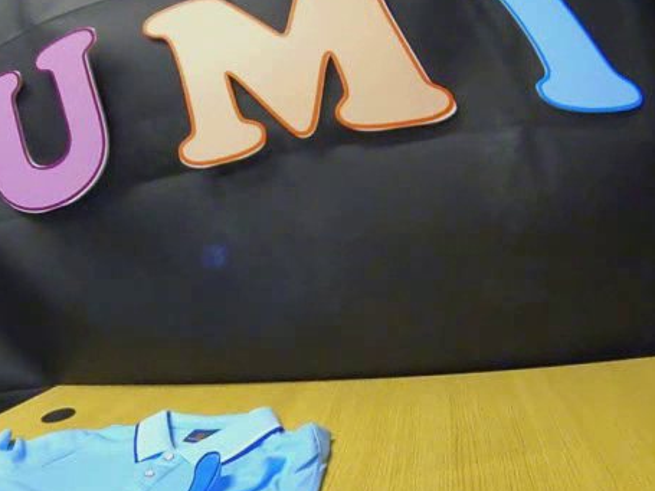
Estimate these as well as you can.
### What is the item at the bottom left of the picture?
A light blue collared shirt

### Range to the black cloth wall at pixel <353, 251>?
60 cm

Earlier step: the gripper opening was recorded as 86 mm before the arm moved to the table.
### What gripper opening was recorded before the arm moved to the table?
The recorded gripper opening was 86 mm.

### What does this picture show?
A light blue collared shirt lies on a yellowish wooden table in front of a black backdrop with large colourful letters on it.

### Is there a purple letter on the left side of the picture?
Yes, a purple U.

